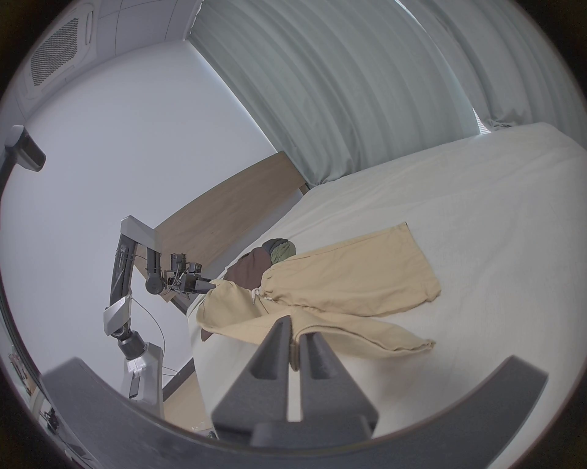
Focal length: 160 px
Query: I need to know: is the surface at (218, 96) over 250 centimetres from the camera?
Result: No
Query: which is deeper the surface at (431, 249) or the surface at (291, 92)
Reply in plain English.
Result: The surface at (291, 92).
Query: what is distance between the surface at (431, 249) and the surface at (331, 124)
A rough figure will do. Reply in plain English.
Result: 114 centimetres
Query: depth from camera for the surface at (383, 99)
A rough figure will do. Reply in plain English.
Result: Close to 71 centimetres.
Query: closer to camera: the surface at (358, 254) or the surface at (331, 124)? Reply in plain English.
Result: The surface at (358, 254) is nearer.
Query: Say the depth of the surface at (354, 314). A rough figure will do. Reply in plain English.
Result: It's 26 centimetres away.
